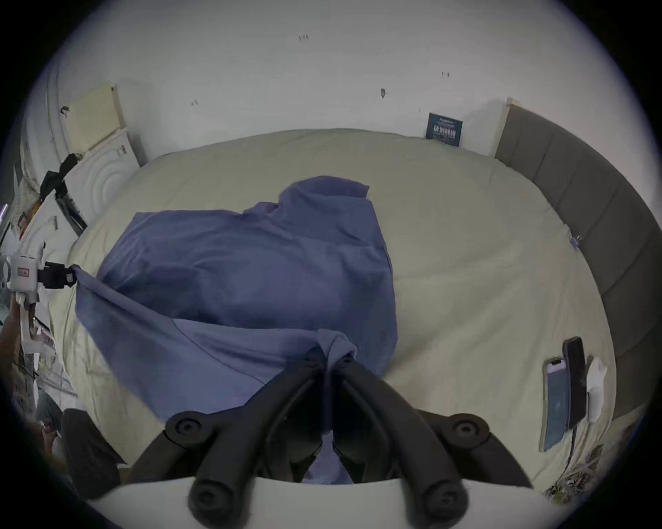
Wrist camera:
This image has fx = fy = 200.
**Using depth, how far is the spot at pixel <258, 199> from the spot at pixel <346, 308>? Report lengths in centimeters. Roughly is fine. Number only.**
28

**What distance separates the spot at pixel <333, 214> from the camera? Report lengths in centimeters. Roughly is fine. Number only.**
27

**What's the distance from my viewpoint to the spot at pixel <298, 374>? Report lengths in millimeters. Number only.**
78

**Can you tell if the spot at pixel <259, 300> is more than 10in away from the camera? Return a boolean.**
false

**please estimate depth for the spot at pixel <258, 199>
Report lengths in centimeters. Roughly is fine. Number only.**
36

